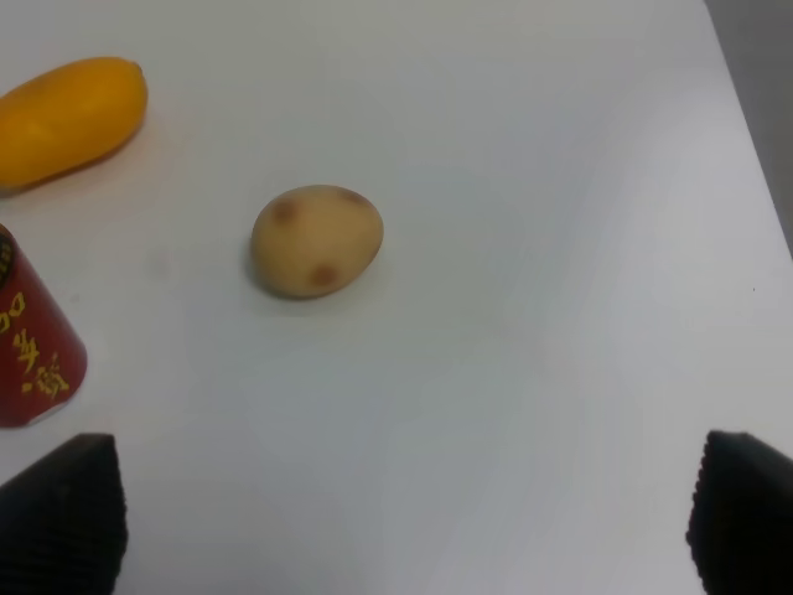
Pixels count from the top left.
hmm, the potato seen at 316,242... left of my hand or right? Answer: left
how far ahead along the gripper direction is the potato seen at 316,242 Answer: 291 millimetres
